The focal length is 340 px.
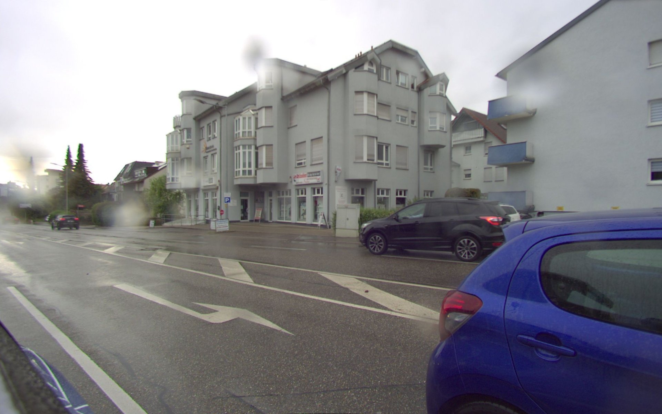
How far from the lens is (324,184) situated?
73.8 feet

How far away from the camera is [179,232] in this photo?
25.1 metres

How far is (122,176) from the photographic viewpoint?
75.1 m

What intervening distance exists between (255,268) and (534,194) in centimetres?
2142

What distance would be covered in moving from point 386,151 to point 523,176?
938cm

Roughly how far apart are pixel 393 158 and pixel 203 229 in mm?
15006

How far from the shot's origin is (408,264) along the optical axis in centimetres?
873

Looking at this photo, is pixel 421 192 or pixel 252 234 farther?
pixel 421 192

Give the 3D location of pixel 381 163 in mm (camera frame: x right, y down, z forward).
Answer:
(4304, -3201, 26787)

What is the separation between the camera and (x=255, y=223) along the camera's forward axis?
28.9 m

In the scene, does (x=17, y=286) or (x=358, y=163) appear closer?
(x=17, y=286)

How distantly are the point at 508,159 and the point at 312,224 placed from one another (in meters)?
12.7

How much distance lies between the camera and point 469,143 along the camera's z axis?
3916 centimetres

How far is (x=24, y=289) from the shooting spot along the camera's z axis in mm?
6869

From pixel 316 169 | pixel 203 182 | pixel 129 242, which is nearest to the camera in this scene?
pixel 129 242

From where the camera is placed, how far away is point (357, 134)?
22.2m

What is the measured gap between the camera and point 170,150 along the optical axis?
34362mm

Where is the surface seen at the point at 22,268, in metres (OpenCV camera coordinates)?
(-8.24, 1.65, 9.35)

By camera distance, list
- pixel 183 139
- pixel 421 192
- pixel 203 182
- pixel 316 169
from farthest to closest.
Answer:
pixel 183 139 → pixel 203 182 → pixel 421 192 → pixel 316 169

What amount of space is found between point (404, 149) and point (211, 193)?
17.1 meters

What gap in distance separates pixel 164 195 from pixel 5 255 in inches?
1091

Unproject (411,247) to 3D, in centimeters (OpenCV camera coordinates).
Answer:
(245, 117, 989)

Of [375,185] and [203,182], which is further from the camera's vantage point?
[203,182]
